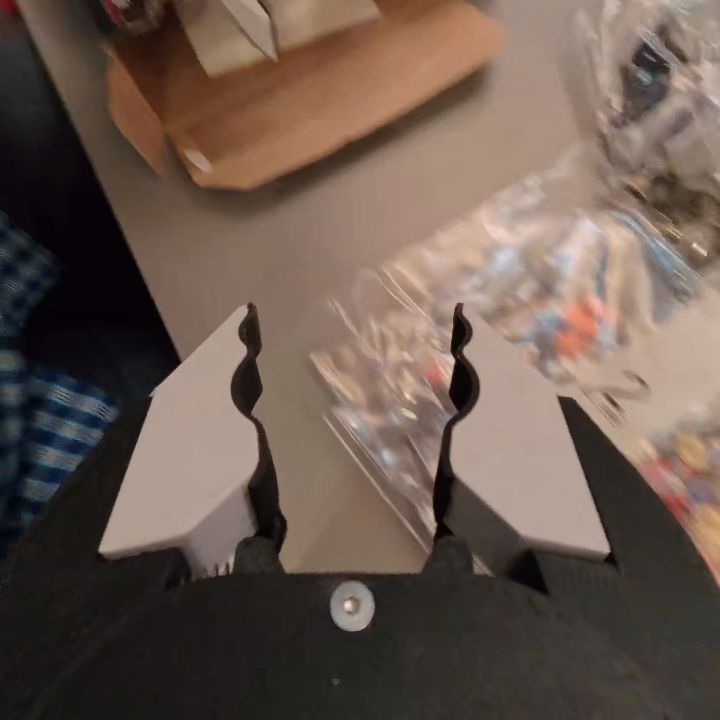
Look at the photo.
Operator: the box seen at (320, 109) or pixel (584, 303) nearer to camera
Answer in JSON.
Robot: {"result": "pixel (584, 303)"}
Operator: distance from the box seen at (320, 109) to pixel (553, 299) in centimeters? Answer in JSON.
Robot: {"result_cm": 21.8}
Operator: camera to pixel (553, 299) distance pls
[centimeters] Answer in JSON.
Robot: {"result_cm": 22.4}
Operator: Does the gap between the lens and pixel (670, 435) exceed 10 cm? Answer in JSON.
Robot: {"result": true}
Operator: Calculate the distance from pixel (451, 539) to pixel (670, 435). [centimeters] Answer in JSON.
Robot: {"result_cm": 18.6}
